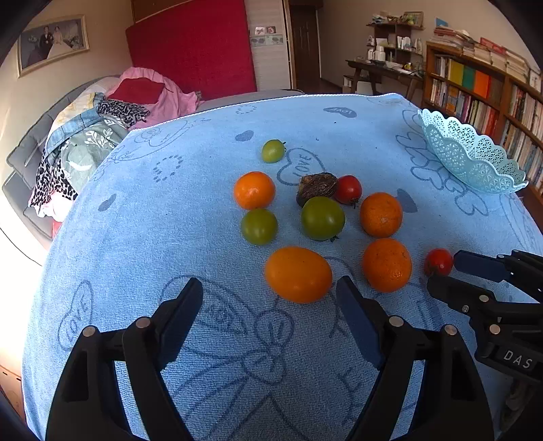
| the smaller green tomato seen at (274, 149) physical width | 2.9cm |
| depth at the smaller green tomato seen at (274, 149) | 24.0cm |
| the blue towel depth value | 10.9cm |
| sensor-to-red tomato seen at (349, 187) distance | 18.0cm |
